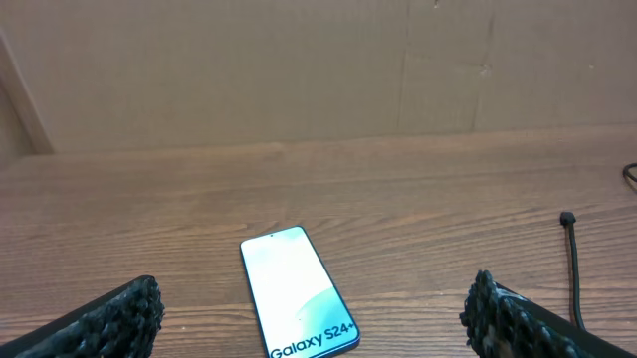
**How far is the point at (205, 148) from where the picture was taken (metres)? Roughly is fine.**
Its depth is about 0.61 m.

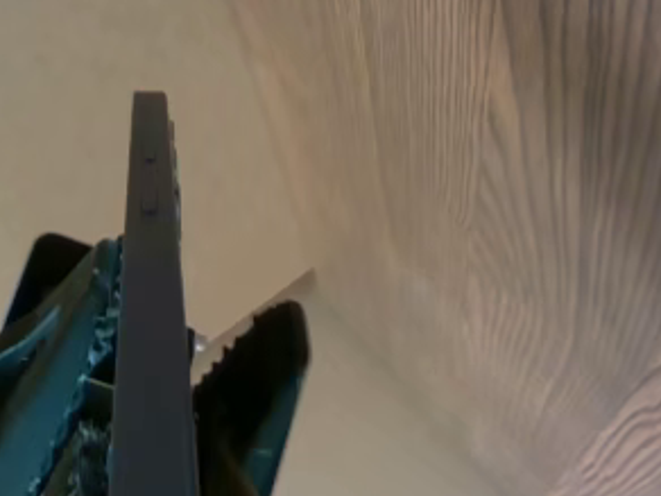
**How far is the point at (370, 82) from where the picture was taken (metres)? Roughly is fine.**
Its depth is about 0.46 m.

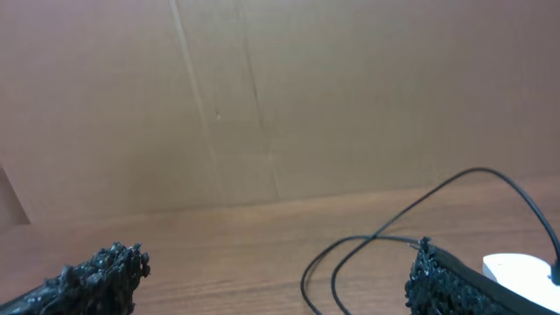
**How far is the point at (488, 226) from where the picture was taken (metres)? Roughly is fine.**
Its depth is about 0.44 m.

